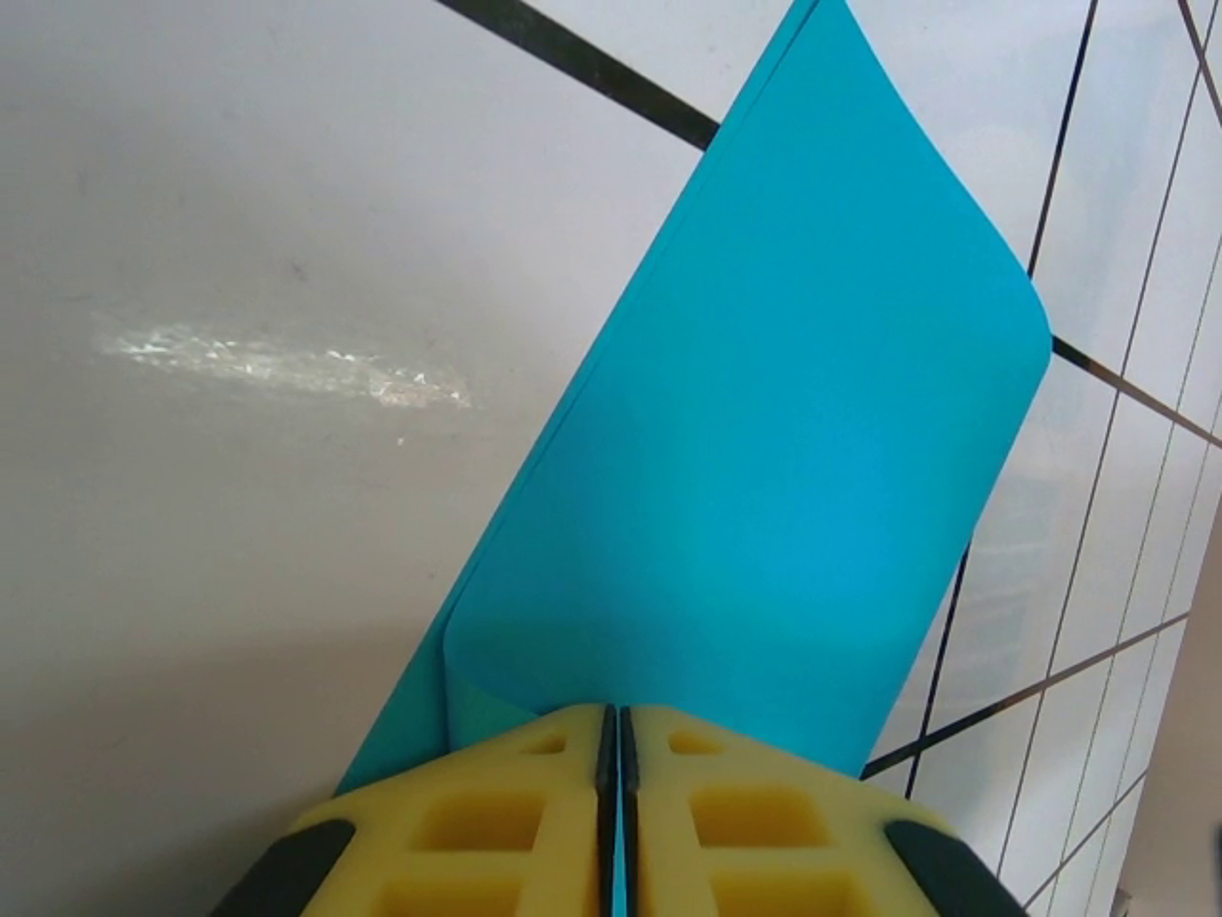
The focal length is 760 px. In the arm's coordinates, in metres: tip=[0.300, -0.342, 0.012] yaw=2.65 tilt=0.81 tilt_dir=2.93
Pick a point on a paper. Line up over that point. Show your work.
Paper: pixel (802, 442)
Spot straight below the gripper: (598, 725)
Error right in the picture: about 0.043 m
Error up in the picture: about 0.030 m
Picture right, in the arm's axes = (cos(yaw), sin(yaw)) = (cos(2.65), sin(2.65)) = (-0.882, 0.472)
Picture up, in the arm's axes = (-sin(yaw), cos(yaw)) = (-0.472, -0.882)
Move = error right * picture right + error up * picture up = 0.043 * (-0.882, 0.472) + 0.030 * (-0.472, -0.882) = (-0.052, -0.006) m
Target = tip + move = (0.300, -0.342) + (-0.052, -0.006) = (0.248, -0.348) m
Length of the move = sqrt((-0.052)^2 + (-0.006)^2) = 0.052 m
Lined up to begin with (within 0.02 m)? 0.052 >= 0.02, so no
